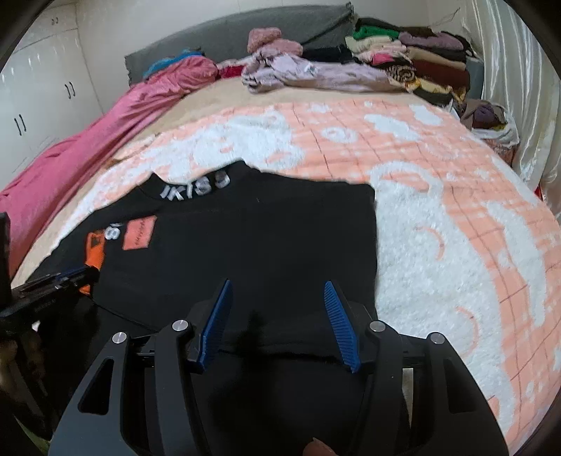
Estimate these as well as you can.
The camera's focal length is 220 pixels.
- Camera distance of pixel (199, 382)? A rough figure will do. Answer in a sentence.
- Pixel (199, 382) has a depth from the camera of 11 centimetres.
- i need the depth for pixel (279, 340)
A rough figure will do. Answer in a sentence.
- From the lens, pixel (279, 340) is about 13 centimetres away.
- How far from the camera would you say pixel (308, 159) is? A rough figure will do. Answer in a sentence.
- Relative to the camera, pixel (308, 159) sits at a depth of 28 centimetres.
- Pixel (439, 248) and pixel (397, 133): which of them is farther from the lens? Answer in a sentence.
- Of pixel (439, 248) and pixel (397, 133), the more distant from the viewpoint is pixel (397, 133).
